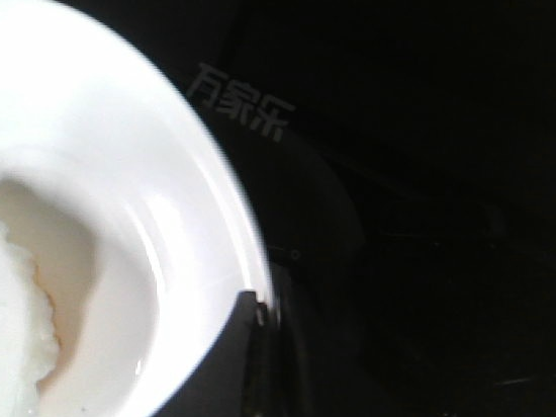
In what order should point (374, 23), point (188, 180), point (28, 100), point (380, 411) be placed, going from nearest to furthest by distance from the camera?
point (380, 411)
point (188, 180)
point (28, 100)
point (374, 23)

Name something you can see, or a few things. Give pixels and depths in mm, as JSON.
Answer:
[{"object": "shallow white plate", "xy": [196, 171], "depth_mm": 134}]

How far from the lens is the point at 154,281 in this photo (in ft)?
0.500

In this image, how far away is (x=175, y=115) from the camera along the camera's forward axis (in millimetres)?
132

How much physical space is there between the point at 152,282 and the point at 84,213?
0.102 feet

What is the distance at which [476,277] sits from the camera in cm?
17.5

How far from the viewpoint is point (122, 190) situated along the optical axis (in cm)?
15.0

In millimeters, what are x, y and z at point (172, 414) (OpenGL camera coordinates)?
(-14, -28, -68)

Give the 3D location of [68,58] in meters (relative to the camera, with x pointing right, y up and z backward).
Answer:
(-0.060, 0.043, -0.141)

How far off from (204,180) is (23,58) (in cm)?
6.9

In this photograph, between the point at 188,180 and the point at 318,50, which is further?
the point at 318,50

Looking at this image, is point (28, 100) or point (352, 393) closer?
point (352, 393)

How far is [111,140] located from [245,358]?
90 mm

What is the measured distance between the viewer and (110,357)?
6.22 inches

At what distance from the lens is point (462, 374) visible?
18.0 centimetres

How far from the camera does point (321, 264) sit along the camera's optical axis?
18.8cm

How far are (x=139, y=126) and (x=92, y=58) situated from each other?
22mm

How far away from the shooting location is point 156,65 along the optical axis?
0.683 ft
